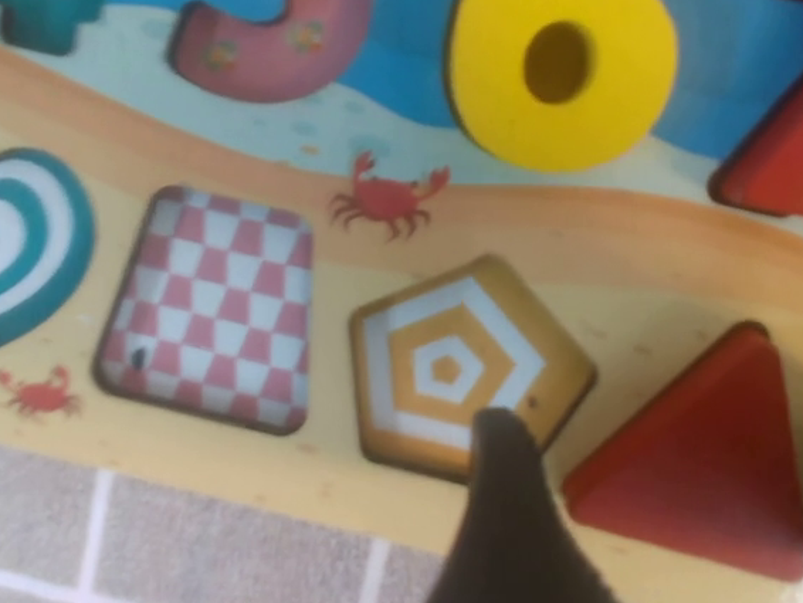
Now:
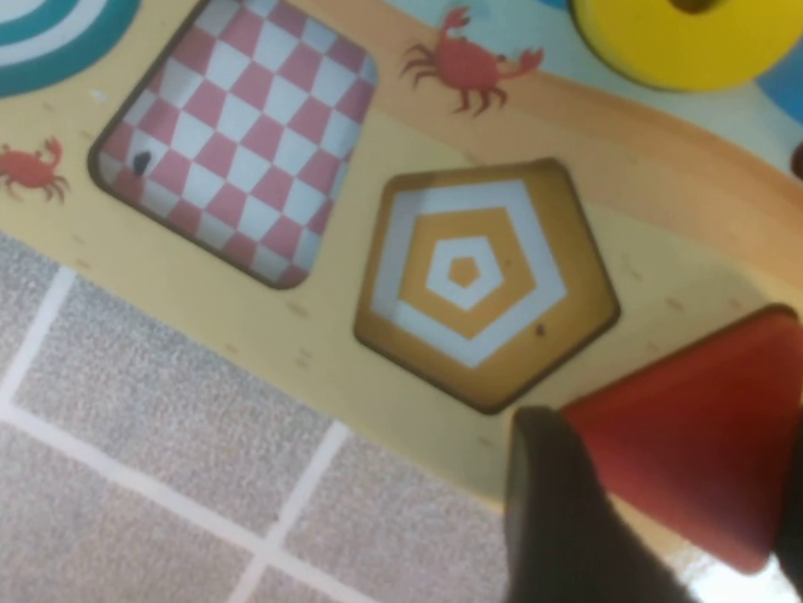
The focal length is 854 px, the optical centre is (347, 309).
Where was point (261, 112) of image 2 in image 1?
[226, 286]
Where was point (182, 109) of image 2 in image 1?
[159, 304]
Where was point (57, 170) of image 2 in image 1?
[68, 391]
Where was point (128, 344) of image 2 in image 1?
[175, 514]
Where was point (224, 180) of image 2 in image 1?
[213, 352]
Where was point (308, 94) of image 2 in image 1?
[261, 259]
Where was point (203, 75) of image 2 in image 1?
[168, 271]
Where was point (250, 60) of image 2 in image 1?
[203, 246]
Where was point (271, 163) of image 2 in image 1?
[248, 326]
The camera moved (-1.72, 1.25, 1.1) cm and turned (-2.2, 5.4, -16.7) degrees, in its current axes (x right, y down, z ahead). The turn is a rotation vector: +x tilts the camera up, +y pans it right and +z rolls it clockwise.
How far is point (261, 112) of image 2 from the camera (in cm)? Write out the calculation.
In image 1: (226, 286)
Lens distortion: small
Corrected for the turn = (226, 286) rotated by (2.2, -5.4, 16.7) degrees = (160, 207)
Disparity in x = 160 - 261 = -101 px
Pixels from centre = 160 - 347 = -187 px
Depth = (focal length × move right - pixels from centre × move ahead) / disparity = (854 × (-1.72) - (-187) × 1.1) / (-101) = (-1468.88 - (-205.7)) / (-101) = -1263.18 / (-101) = 12.5 cm
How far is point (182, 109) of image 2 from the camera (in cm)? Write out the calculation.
In image 1: (159, 304)
Lens distortion: small
Corrected for the turn = (159, 304) rotated by (2.2, -5.4, 16.7) degrees = (88, 204)
Disparity in y = 204 - 109 = 95 px
Pixels from centre = 204 - 309 = -105 px
Depth = (focal length × move down - pixels from centre × move ahead) / disparity = (854 × 1.25 - (-105) × 1.1) / 95 = (1067.5 - (-115.5)) / 95 = 1183 / 95 = 12.5 cm
